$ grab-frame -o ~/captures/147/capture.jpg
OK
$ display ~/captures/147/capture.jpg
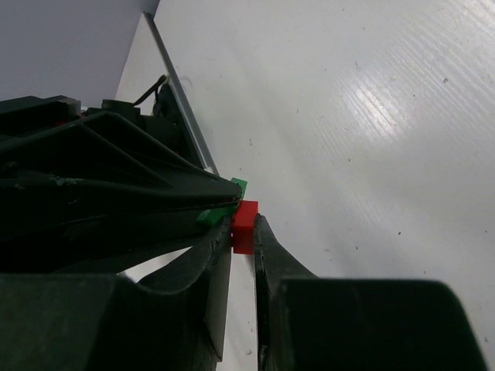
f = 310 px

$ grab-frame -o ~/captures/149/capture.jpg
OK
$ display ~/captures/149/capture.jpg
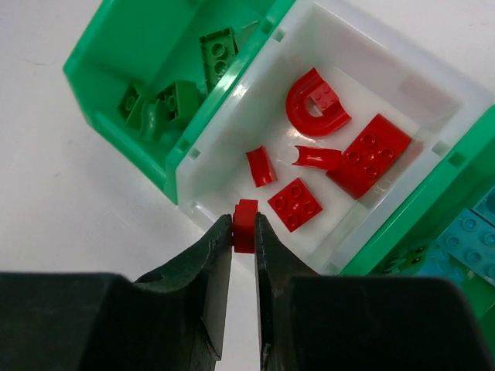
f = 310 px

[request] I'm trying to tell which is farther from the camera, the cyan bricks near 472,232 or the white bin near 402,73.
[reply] cyan bricks
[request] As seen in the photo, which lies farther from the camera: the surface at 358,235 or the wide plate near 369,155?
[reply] wide plate near 369,155
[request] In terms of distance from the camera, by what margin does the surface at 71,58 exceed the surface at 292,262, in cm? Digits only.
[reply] 13.5
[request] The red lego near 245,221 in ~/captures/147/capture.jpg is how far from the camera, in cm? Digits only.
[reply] 14.0
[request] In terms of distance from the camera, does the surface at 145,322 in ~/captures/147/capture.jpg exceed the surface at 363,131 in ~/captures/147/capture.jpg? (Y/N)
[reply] N
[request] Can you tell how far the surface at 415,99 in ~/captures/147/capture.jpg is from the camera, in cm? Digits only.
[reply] 23.5
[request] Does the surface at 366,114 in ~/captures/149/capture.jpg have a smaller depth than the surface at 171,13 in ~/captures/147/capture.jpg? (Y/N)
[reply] Y
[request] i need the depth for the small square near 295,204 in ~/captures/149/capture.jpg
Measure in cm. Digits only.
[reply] 23.8
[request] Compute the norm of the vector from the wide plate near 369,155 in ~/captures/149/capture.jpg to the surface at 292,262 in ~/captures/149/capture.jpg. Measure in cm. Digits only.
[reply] 16.1
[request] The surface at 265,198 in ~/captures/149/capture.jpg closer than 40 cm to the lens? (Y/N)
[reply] Y
